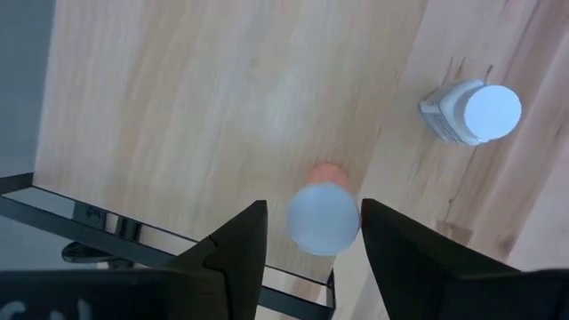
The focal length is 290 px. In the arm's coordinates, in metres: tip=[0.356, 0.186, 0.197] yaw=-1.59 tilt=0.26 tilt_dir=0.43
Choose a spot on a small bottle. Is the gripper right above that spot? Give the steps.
Small bottle: at (324, 218)
Going straight down, the gripper lands at: (313, 213)
Gap right in the picture ≈ 0.004 m
Gap up in the picture ≈ 0.002 m
Picture right, in the arm's axes = (cos(yaw), sin(yaw)) = (cos(-1.59), sin(-1.59)) = (-0.019, -1.000)
Picture up, in the arm's axes = (-sin(yaw), cos(yaw)) = (1.000, -0.019)
Move = gap right × picture right + gap up × picture up = 0.004 × (-0.019, -1.000) + 0.002 × (1.000, -0.019) = (0.002, -0.004) m
New position = tip + move = (0.356, 0.186) + (0.002, -0.004) = (0.358, 0.182) m
Length of the move = √(0.002² + (-0.004)²) = 0.004 m
Lined up (within 0.02 m)? 0.004 < 0.02, so yes
